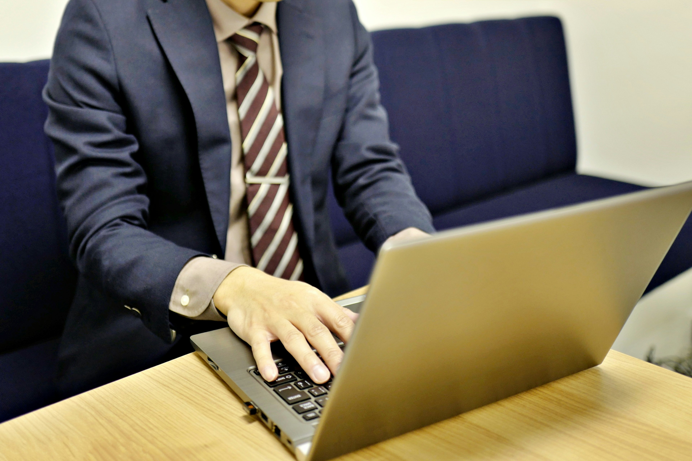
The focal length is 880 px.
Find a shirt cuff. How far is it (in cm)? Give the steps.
Position in the image: (199, 288)
Opposite edges: (183, 316), (216, 259)
Span in pixels = √((216 - 183)² + (316 - 259)²) = 66 px
Actual span ≈ 8.8 cm
Depth = focal length · actual span / span in pixels = 880 · 8.8 / 66 = 117.3 cm
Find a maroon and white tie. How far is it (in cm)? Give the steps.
Position in the image: (265, 164)
Opposite edges: (246, 27), (284, 278)
Span in pixels = √((284 - 246)² + (278 - 27)²) = 254 px
Actual span ≈ 42.8 cm
Depth = focal length · actual span / span in pixels = 880 · 42.8 / 254 = 148.3 cm
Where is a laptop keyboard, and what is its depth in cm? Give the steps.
Position in the image: (298, 390)
Opposite edges: (255, 367), (323, 406)
Span in pixels = √((323 - 255)² + (406 - 367)²) = 78 px
Actual span ≈ 8.5 cm
Depth = focal length · actual span / span in pixels = 880 · 8.5 / 78 = 95.9 cm
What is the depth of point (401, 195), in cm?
159.4
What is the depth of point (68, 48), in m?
1.353
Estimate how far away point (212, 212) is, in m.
1.442
